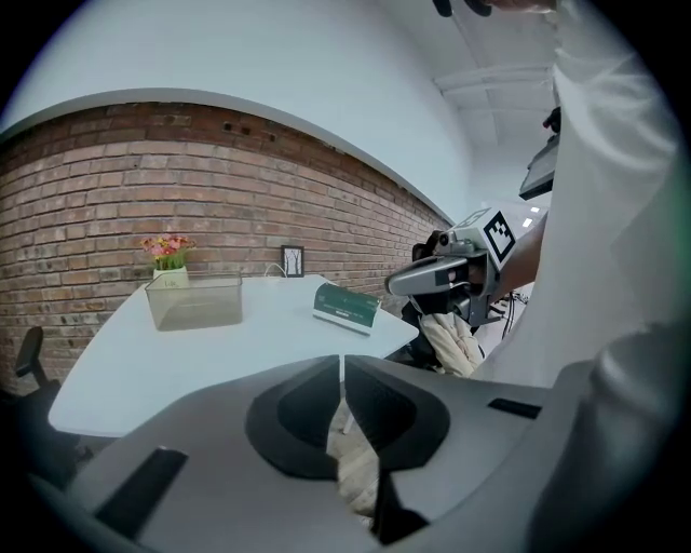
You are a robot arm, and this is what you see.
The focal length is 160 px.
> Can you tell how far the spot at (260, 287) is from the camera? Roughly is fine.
57 centimeters.
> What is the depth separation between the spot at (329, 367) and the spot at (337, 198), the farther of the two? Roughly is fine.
Roughly 76 centimeters.
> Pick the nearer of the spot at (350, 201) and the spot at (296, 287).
The spot at (296, 287), it seems.
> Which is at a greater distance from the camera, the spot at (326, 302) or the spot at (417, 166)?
The spot at (417, 166) is further.
